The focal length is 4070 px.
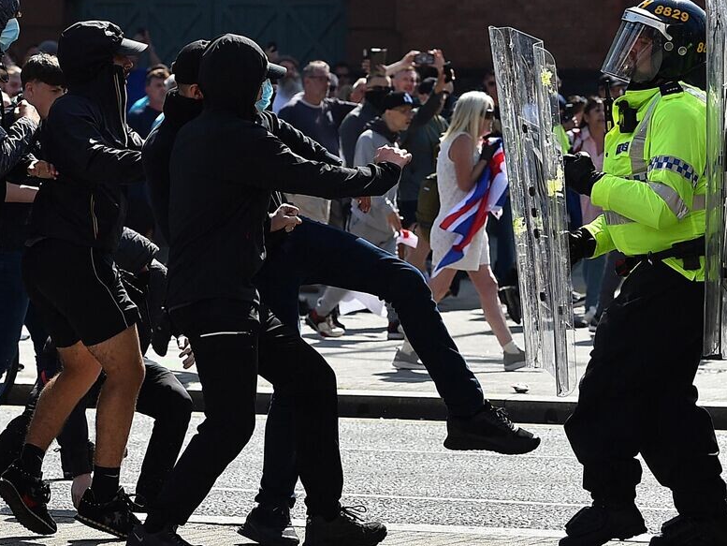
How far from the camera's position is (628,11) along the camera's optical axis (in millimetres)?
14065

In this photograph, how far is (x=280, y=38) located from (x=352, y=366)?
25.1 m

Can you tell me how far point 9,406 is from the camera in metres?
23.6

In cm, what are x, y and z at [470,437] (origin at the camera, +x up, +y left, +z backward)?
(-58, -38, -1439)

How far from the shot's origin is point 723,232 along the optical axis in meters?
13.5

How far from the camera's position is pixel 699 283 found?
1372cm

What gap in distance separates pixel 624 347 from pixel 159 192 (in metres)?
1.66

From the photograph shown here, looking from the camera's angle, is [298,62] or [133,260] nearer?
[133,260]

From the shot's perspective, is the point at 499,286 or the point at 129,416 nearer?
the point at 129,416

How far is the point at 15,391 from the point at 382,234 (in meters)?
5.23

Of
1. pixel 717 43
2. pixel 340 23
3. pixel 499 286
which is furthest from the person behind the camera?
pixel 340 23

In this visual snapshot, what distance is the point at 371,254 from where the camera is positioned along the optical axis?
1443 cm

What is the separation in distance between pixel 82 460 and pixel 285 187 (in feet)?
11.8

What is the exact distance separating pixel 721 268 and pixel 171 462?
2793mm

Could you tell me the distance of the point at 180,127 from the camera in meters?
13.8

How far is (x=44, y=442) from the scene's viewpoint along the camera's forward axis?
14890mm

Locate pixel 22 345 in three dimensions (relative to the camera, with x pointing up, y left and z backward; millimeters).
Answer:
(-494, 2335, -27969)

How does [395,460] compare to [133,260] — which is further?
[395,460]

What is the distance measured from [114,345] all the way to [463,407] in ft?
4.12

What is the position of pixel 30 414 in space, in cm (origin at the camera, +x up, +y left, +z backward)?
(-54, 128, -1563)

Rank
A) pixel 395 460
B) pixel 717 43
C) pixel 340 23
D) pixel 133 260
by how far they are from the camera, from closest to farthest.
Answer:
pixel 717 43 → pixel 133 260 → pixel 395 460 → pixel 340 23

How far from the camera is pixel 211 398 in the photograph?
13370 mm

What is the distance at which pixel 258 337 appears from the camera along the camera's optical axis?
1375 cm
